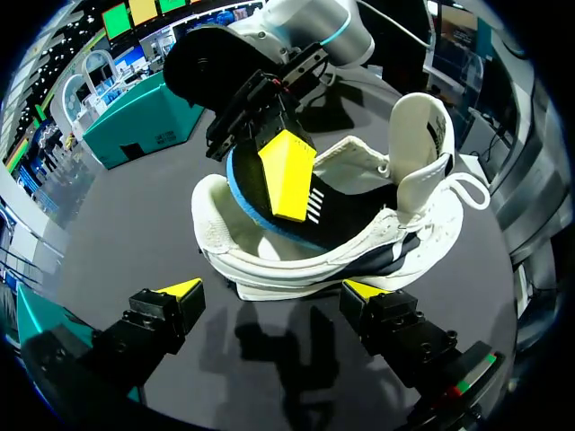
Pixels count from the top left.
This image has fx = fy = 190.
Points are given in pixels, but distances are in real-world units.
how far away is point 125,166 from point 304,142 about 492mm
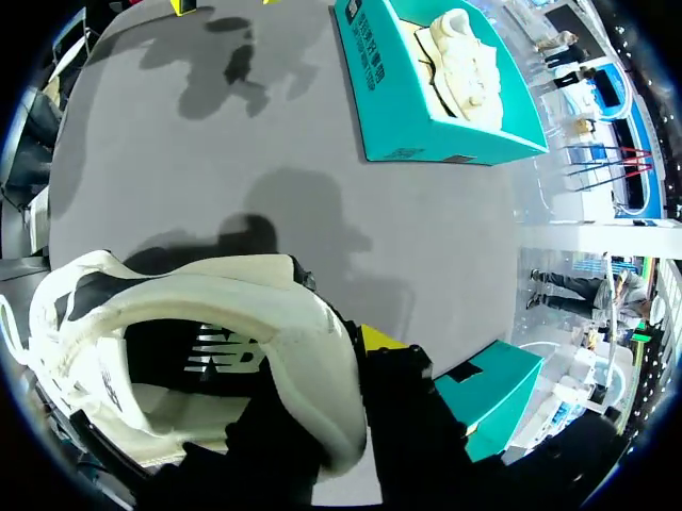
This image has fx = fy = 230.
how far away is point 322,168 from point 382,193 about 88mm
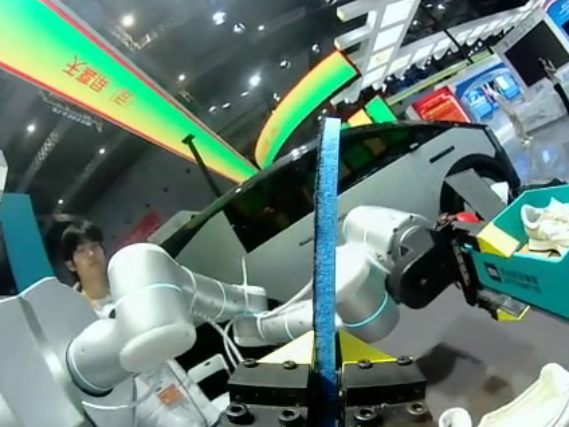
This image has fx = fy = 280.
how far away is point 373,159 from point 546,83 about 4898mm
